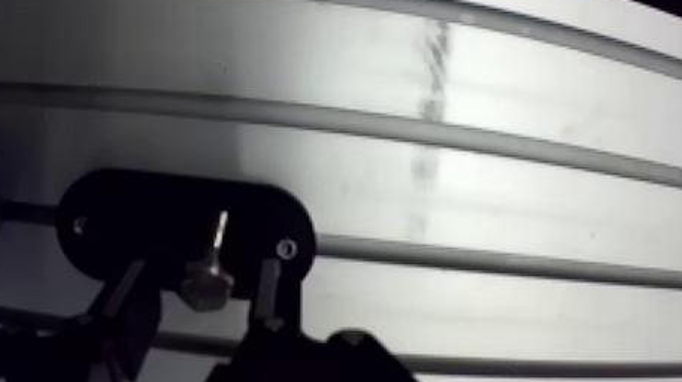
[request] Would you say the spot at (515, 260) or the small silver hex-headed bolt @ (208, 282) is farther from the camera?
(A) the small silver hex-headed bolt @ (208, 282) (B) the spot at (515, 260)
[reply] B
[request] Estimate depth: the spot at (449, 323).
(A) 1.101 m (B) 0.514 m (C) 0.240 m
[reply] C
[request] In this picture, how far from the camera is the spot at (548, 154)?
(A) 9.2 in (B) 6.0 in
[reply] A
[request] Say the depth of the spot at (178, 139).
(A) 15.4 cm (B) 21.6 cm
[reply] B
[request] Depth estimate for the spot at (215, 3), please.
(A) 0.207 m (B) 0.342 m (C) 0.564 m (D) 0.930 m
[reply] A
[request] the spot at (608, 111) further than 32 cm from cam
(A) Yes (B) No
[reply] B
